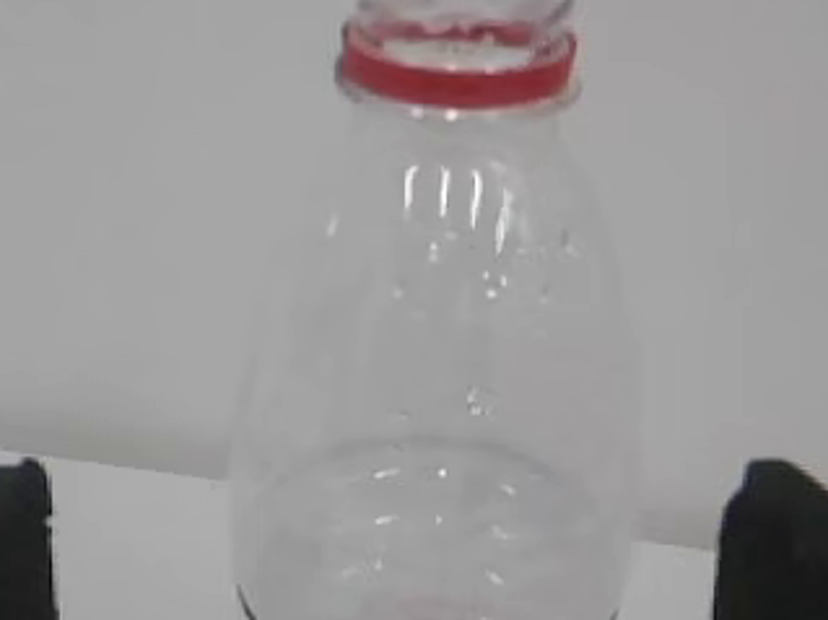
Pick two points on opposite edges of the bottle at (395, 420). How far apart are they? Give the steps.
Real span ≈ 13.5 cm
Opposite edges: (237, 420), (634, 420)
Span in pixels = 634 − 237 = 397 px
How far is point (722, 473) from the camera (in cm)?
41.3
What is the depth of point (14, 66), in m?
0.398
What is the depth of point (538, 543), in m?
0.192
